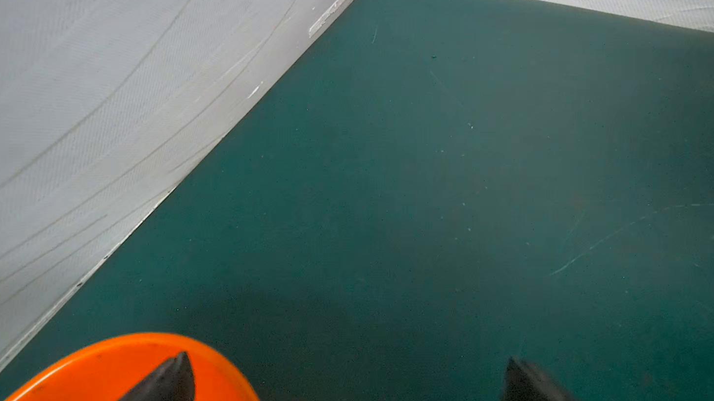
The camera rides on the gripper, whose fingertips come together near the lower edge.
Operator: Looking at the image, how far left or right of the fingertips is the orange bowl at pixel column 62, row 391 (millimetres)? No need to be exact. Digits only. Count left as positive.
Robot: 104
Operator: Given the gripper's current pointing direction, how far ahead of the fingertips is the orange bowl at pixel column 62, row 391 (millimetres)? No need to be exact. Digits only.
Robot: 14
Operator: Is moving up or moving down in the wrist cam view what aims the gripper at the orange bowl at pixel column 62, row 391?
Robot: down
